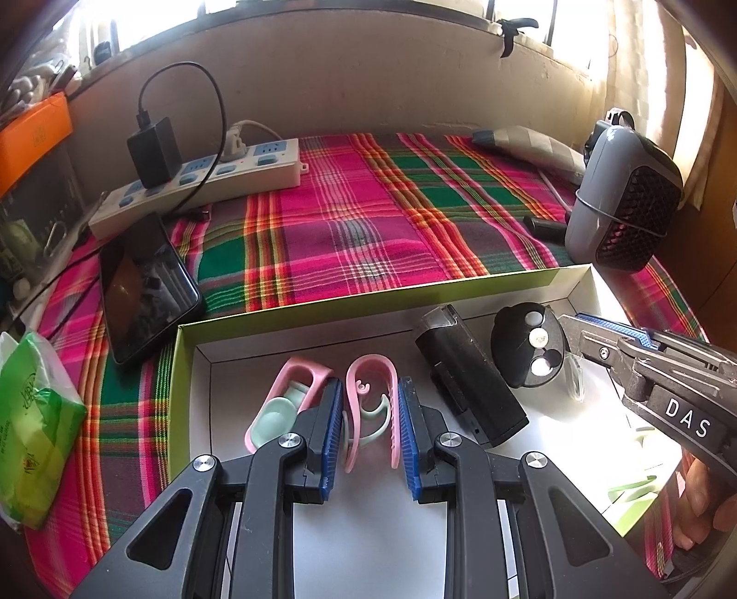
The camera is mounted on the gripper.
Quick one: depth of the spot at (x=581, y=272), in centimetres? Reply in plain English. Looking through the camera, the spot at (x=581, y=272) is about 15 centimetres away.
The spot at (x=524, y=502) from the spot at (x=450, y=209), distance, in centimetres? Reply in plain English. A string stretched from the spot at (x=524, y=502) to the spot at (x=450, y=209) would measure 23 centimetres.
which is deeper the spot at (x=200, y=160) or the spot at (x=176, y=427)
Reply in plain English. Between the spot at (x=200, y=160) and the spot at (x=176, y=427), the one lying at greater depth is the spot at (x=200, y=160).
Which is closer to the camera if you compare the spot at (x=450, y=209) and the spot at (x=524, y=502)? Reply in plain English. Looking at the spot at (x=450, y=209) and the spot at (x=524, y=502), what sits nearer the lens is the spot at (x=524, y=502).
Tell me the distance between the camera and the spot at (x=206, y=245). Report lengths in centimetres. Reply in plain English. The distance from the camera to the spot at (x=206, y=245) is 19 centimetres.
what is distance between the spot at (x=200, y=160) and the spot at (x=176, y=427)
Report lengths in centimetres. Reply in plain English. The vector from the spot at (x=200, y=160) to the spot at (x=176, y=427) has a length of 28 centimetres.
The spot at (x=392, y=260) from the spot at (x=581, y=272), distance, in centimetres? Reply in plain English. Going straight from the spot at (x=392, y=260) to the spot at (x=581, y=272) covers 13 centimetres.
Report the depth value at the spot at (x=392, y=260). Report lengths in centimetres. Reply in plain English. The spot at (x=392, y=260) sits 19 centimetres from the camera.
